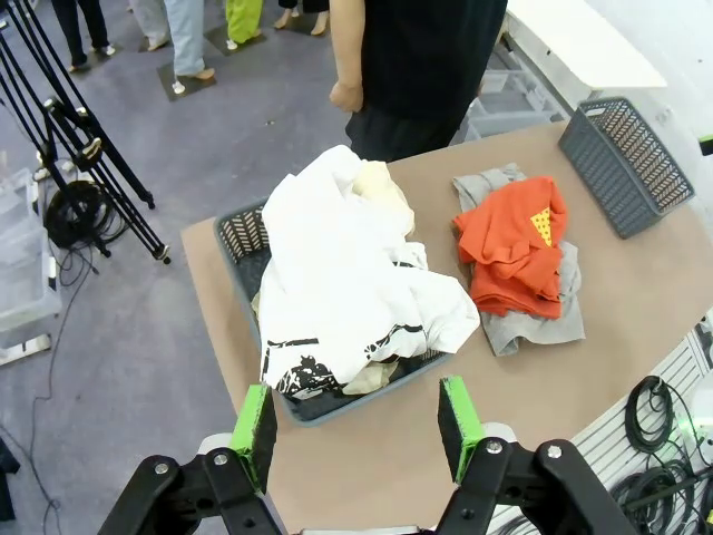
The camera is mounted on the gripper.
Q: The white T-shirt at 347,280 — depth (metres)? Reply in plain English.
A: Roughly 0.5 m from the viewpoint.
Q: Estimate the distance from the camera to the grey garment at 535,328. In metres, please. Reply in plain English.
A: The camera is 0.6 m from the grey garment at 535,328.
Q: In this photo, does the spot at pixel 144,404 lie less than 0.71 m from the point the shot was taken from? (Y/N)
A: N
